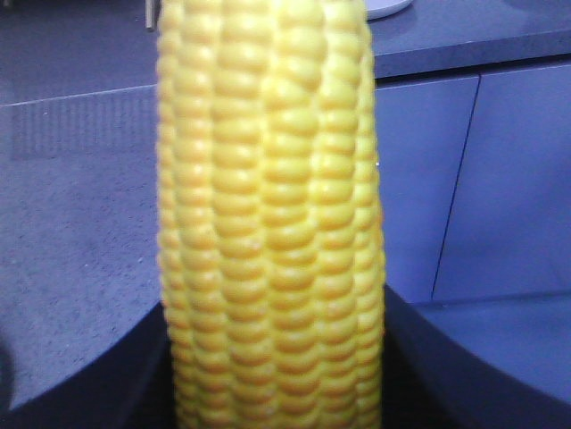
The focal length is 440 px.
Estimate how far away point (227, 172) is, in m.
0.076
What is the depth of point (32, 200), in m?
0.534
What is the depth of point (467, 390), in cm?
6.7
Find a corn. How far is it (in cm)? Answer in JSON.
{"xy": [272, 256], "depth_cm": 7.8}
